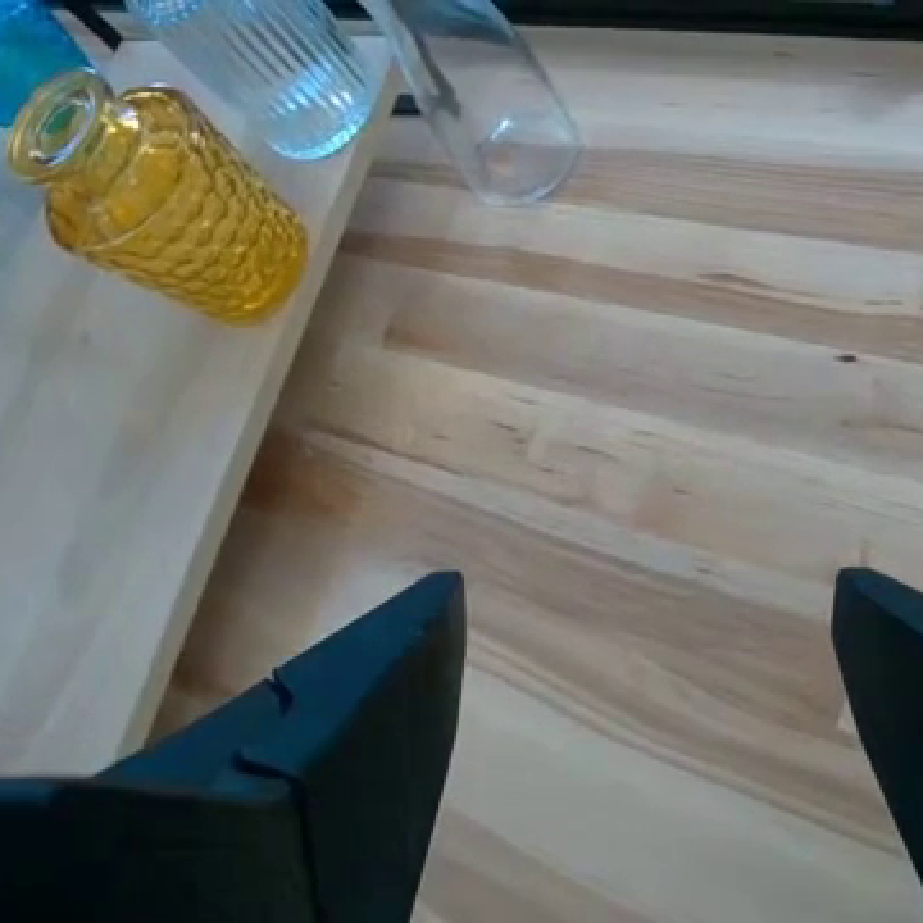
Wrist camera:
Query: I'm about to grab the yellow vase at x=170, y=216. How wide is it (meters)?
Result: 0.066 m
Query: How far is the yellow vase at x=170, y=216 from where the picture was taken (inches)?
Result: 11.8 in
